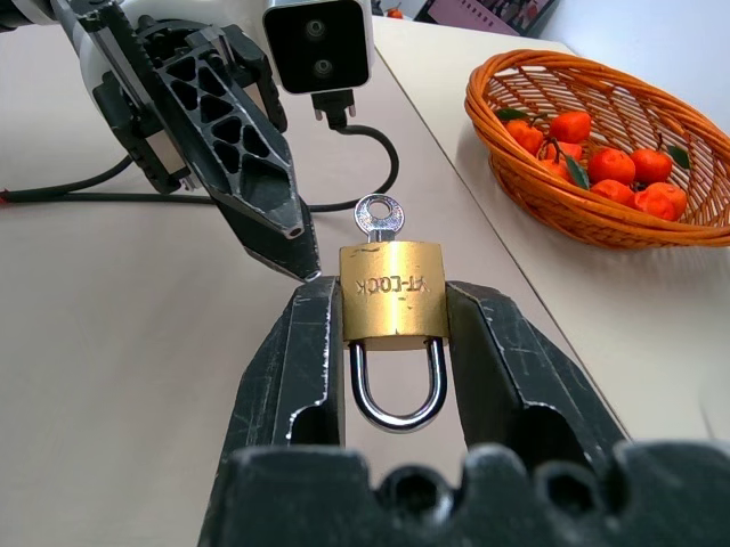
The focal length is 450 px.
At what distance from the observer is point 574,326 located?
1.093 feet

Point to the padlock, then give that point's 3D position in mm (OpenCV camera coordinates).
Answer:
(394, 299), at (7, 6, 95)

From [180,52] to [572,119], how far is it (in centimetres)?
42.2

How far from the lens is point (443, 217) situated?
0.376 metres

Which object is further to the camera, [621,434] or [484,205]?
[484,205]

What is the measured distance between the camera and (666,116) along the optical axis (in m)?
0.475

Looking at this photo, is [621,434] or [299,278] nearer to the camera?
[621,434]

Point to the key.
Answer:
(375,212)

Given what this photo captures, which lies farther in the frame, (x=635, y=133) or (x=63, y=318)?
(x=635, y=133)

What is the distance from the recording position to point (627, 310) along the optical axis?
36.0 cm

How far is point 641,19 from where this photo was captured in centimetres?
66.4

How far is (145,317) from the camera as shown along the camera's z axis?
0.250m

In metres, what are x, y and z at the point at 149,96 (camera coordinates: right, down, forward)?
(-0.061, -0.051, 0.128)

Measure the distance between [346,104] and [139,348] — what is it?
165 millimetres

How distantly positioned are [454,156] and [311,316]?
0.392 m

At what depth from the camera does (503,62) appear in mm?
451

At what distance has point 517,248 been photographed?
0.373 meters

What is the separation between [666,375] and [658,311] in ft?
0.213

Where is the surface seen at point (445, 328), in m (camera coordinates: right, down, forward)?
(0.018, 0.012, 0.097)
